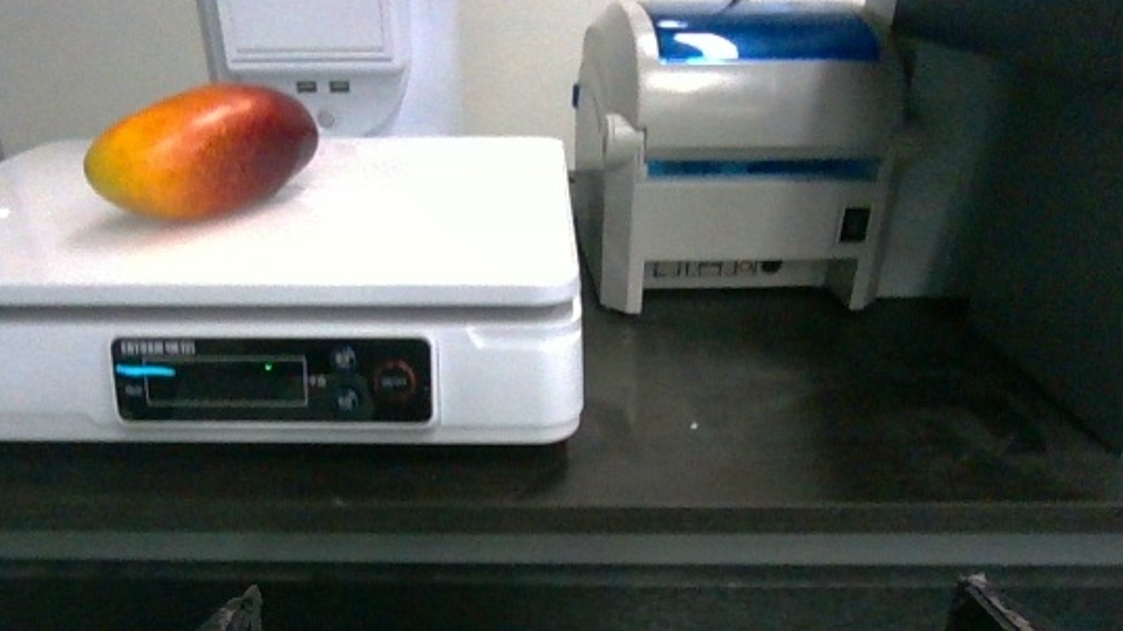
[INFO] longest extent of the mango at 203,149: 0.112 meters
[INFO] the mango at 203,149 physical width: 0.060 meters
[INFO] the mango at 203,149 depth: 0.379 meters
